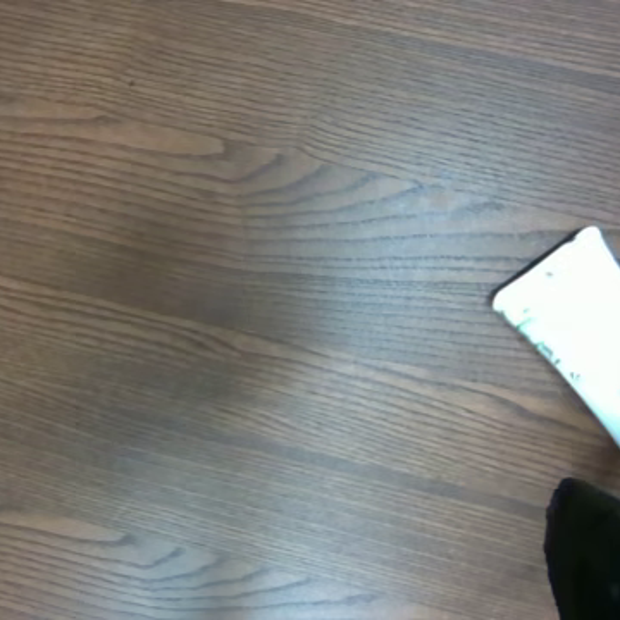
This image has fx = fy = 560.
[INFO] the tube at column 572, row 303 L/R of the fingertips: right
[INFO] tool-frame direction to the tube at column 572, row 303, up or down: down
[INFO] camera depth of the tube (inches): 14.5
